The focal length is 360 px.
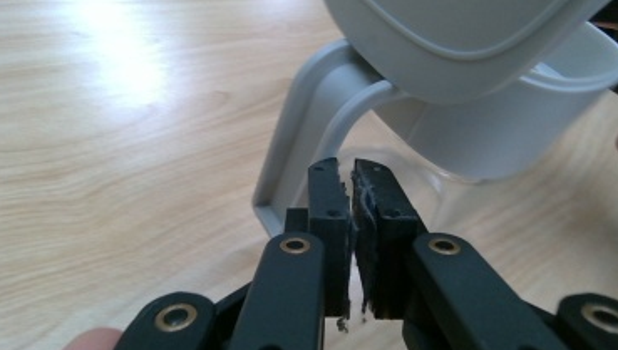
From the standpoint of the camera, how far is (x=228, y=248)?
0.15 meters

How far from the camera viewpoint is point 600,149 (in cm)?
28.8

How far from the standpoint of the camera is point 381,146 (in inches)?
8.69

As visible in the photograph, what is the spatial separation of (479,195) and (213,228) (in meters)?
0.15

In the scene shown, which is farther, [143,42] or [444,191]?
[143,42]

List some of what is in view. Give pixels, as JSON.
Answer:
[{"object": "white handle", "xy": [307, 124]}, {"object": "lid", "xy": [459, 24]}]

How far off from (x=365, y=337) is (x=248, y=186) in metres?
0.09

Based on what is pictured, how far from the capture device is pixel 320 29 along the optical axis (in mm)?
301

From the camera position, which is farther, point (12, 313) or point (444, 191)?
point (444, 191)

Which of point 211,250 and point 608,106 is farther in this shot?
point 608,106

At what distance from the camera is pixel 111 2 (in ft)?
0.82

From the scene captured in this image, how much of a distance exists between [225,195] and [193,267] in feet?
0.13

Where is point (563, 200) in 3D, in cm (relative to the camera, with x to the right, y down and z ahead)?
(16.4, 1.6, 23.2)

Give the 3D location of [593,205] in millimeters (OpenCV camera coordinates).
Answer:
(188, 20, 237)

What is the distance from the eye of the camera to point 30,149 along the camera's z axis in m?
0.16

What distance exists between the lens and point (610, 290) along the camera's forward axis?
19.1cm

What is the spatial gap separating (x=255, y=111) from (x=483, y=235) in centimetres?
14.5

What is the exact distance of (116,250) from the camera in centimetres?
14.1
